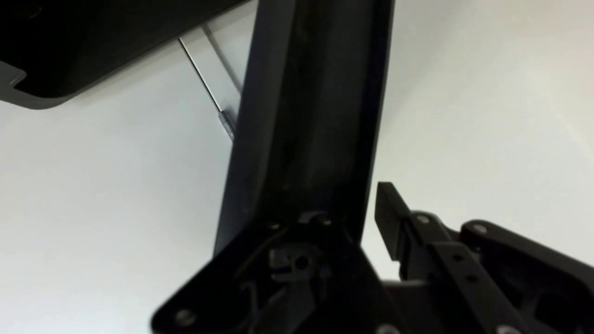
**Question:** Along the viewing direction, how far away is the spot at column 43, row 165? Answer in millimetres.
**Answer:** Approximately 620 millimetres.

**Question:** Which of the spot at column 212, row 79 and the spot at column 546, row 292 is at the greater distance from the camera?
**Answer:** The spot at column 212, row 79.

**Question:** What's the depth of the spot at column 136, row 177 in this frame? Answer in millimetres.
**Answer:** Somewhere near 633 millimetres.

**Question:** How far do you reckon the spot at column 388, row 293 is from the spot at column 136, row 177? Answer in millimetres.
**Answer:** Approximately 639 millimetres.

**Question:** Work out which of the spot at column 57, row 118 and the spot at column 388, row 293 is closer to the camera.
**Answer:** The spot at column 388, row 293, I think.

